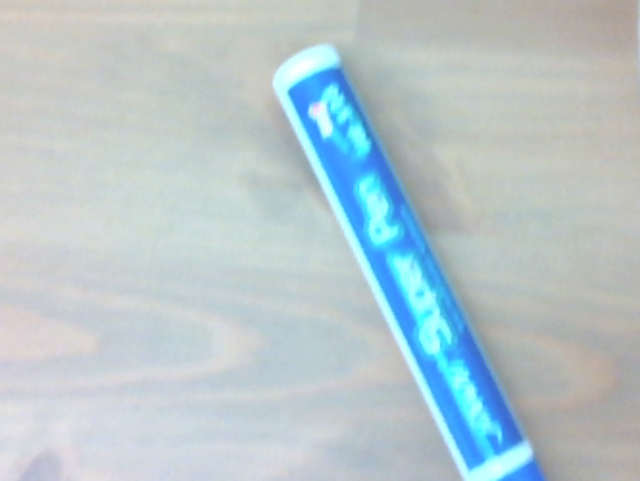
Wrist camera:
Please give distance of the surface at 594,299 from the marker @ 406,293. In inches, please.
Approximately 1.9 inches
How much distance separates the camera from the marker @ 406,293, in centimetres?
Approximately 26.7 centimetres
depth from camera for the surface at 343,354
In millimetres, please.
Approximately 282 millimetres
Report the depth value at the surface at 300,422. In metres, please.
Approximately 0.279 metres
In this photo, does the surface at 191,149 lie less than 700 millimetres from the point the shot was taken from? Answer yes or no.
Yes
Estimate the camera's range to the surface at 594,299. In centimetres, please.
Approximately 28.0 centimetres
